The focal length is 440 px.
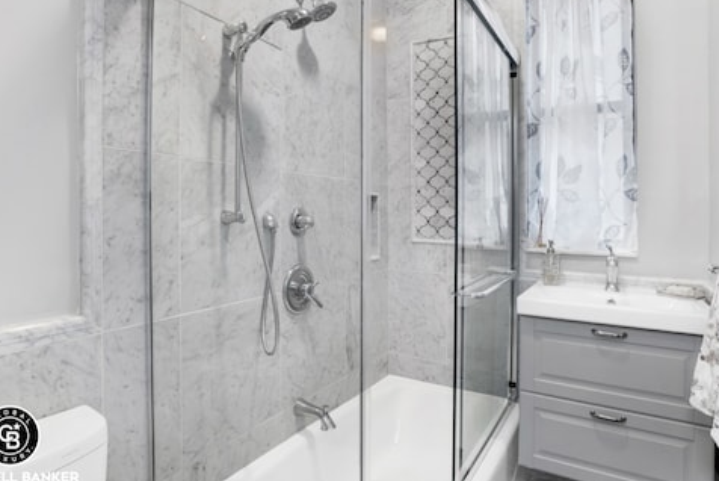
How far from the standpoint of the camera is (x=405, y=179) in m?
2.01

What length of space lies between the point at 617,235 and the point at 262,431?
181 centimetres

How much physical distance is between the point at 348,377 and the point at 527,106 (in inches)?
68.7

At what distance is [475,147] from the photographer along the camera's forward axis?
1717 millimetres

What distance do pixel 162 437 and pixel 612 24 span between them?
251 cm

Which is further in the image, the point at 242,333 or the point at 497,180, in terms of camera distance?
the point at 497,180

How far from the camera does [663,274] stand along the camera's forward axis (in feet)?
6.77

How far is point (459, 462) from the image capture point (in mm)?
1644

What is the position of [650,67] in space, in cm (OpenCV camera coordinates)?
(140, -83, 202)

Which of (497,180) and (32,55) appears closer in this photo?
(32,55)

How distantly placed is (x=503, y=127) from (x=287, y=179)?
4.16 ft

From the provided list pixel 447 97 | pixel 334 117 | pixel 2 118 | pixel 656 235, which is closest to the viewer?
pixel 2 118

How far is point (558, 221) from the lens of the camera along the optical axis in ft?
7.33

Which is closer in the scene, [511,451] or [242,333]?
[242,333]

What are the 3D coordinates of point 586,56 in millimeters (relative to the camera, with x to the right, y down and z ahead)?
(1144, -924, 2118)

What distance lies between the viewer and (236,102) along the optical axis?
4.16 feet

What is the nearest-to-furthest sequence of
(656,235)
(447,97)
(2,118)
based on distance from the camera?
(2,118) < (447,97) < (656,235)

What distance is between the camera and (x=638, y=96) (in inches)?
80.8

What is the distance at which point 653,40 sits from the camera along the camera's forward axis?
2005mm

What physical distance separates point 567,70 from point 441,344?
1.52 metres

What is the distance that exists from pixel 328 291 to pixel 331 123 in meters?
0.47

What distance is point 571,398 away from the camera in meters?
1.82

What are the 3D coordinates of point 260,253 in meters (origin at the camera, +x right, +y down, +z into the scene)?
(-0.29, 0.03, 1.31)
